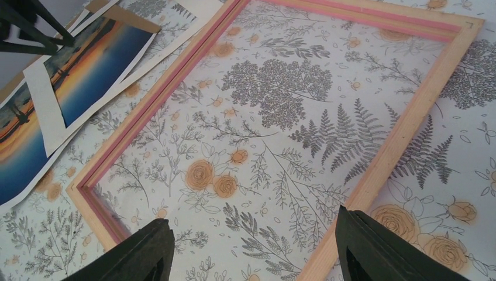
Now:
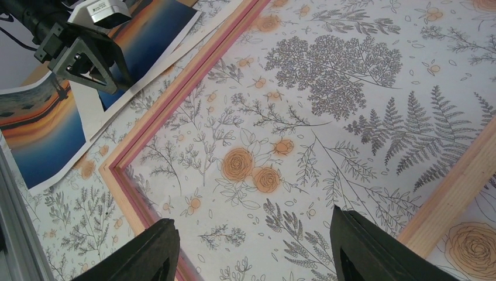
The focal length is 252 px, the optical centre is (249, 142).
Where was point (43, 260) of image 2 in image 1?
out of view
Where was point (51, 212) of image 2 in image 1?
[13, 238]
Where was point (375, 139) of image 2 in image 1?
[313, 144]
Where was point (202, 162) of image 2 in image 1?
[167, 175]
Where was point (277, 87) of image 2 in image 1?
[232, 105]
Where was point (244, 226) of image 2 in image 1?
[206, 229]
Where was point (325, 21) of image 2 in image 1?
[271, 47]
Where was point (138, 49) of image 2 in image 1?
[105, 74]
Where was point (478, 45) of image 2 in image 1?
[385, 66]
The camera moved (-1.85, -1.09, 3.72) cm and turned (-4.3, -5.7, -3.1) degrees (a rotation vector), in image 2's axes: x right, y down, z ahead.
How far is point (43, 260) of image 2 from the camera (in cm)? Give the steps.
Match in image 1: out of view, so can't triangulate
Depth by eye ≈ 35.0 cm
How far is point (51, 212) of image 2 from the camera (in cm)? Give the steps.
Match in image 1: (13, 238)
Lens distortion: small
Without the rotation = (13, 238) rotated by (4.3, 5.7, 3.1) degrees = (57, 199)
Parallax in y = 199 − 212 = -13 px
Pixels from centre = 199 − 142 = 57 px
Depth = (focal length × move down − pixels from centre × move ahead) ÷ parallax = (252 × (-1.09) − 57 × 3.72) ÷ (-13) = (-274.68 − 212.04) ÷ (-13) = -486.72 ÷ (-13) = 37.4 cm
